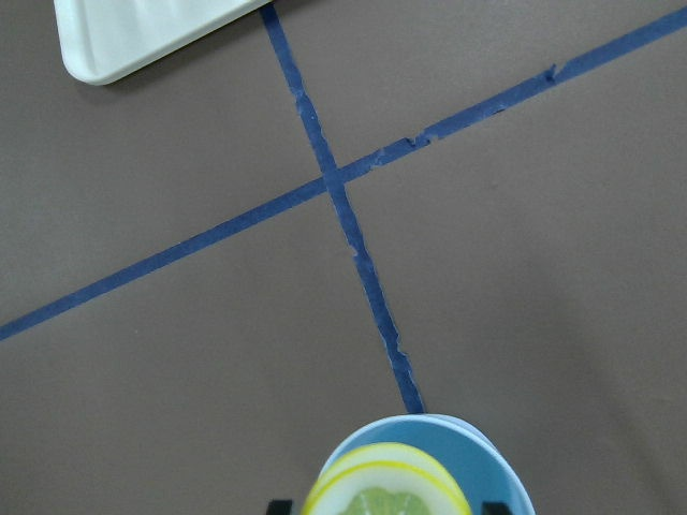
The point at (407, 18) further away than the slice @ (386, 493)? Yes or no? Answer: Yes
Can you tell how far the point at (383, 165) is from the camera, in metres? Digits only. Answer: 0.282
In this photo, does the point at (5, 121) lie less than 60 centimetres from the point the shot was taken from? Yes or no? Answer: Yes
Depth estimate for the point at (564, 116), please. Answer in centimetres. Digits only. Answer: 25.9
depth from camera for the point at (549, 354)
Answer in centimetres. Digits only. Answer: 24.2
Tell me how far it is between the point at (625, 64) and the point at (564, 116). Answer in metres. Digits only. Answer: 0.039
